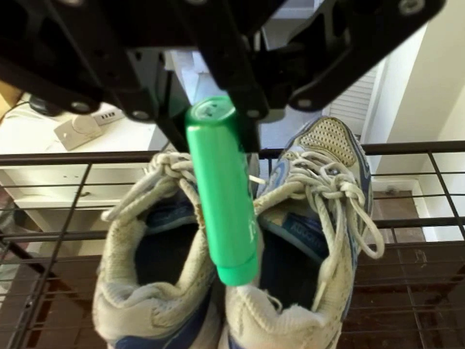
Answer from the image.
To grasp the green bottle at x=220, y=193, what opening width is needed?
From the image, the width of the green bottle at x=220, y=193 is estimated at 23 mm.
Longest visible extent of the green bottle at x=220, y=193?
The physical length of the green bottle at x=220, y=193 comes to roughly 96 mm.
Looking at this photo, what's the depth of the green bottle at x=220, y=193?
From where the picture was taken, the green bottle at x=220, y=193 is about 157 mm away.
